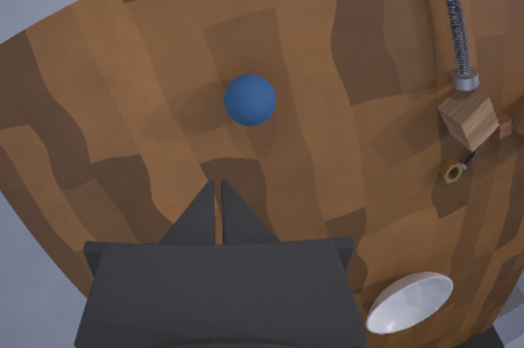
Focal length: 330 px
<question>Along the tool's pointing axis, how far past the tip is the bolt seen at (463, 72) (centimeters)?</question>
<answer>10.9cm</answer>
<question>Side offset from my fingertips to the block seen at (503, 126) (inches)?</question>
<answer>right 12.8in</answer>
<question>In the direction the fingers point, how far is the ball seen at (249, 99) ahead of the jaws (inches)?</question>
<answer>3.5in</answer>
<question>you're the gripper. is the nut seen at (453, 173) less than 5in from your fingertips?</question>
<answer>no</answer>
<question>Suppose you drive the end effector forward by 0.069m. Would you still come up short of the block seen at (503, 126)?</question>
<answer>yes</answer>
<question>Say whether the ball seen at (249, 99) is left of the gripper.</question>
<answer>no</answer>
